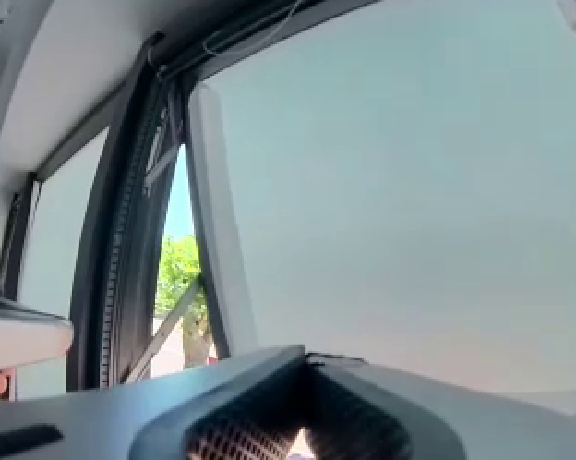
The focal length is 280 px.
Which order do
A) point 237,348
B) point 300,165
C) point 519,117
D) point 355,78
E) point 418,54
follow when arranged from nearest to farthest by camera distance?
point 519,117 → point 418,54 → point 355,78 → point 300,165 → point 237,348

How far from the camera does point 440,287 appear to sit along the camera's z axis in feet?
1.306

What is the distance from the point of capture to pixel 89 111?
90.9 cm

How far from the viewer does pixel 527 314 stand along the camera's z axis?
0.330 meters

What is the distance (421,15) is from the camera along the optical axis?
1.159 ft

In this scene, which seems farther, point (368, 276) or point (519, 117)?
point (368, 276)

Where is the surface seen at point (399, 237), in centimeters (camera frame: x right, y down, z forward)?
(17.8, 1.3, 42.5)

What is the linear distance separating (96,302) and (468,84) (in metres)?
0.711

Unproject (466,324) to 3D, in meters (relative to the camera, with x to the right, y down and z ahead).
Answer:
(0.276, 0.152, 0.381)

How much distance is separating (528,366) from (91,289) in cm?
73.9

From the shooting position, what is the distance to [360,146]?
1.446 ft

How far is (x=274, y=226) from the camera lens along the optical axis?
1.795ft

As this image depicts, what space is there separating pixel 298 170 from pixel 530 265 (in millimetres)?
413

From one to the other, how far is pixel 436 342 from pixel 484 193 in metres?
0.249

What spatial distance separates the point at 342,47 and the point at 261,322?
1.876 feet

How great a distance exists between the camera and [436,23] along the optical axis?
343 millimetres

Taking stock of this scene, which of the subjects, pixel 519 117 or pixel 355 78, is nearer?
pixel 519 117

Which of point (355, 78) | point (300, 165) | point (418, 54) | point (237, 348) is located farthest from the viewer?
point (237, 348)

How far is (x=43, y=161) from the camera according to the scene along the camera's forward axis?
1.316 metres

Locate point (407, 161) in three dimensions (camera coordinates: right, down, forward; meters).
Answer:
(0.186, -0.106, 0.404)

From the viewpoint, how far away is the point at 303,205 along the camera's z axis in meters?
0.508

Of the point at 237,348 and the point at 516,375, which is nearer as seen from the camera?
the point at 516,375

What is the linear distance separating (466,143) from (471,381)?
1.260 feet
